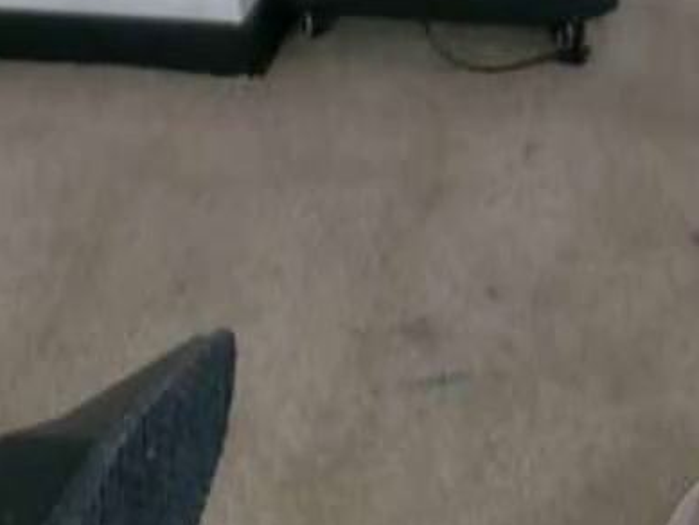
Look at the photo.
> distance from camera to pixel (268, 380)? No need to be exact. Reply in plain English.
Pixel (268, 380) sits 0.72 metres from the camera.
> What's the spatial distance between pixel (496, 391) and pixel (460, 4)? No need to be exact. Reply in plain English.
The distance from pixel (496, 391) to pixel (460, 4) is 0.44 metres.
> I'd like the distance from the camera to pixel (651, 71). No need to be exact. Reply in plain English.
The distance between the lens and pixel (651, 71) is 0.98 metres.
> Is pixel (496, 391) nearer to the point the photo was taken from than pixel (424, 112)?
Yes
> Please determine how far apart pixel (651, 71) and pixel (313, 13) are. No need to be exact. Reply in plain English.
The actual distance between pixel (651, 71) and pixel (313, 13) is close to 0.42 metres.
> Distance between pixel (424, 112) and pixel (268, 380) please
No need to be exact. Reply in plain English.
distance from pixel (424, 112) to pixel (268, 380) is roughly 0.34 metres
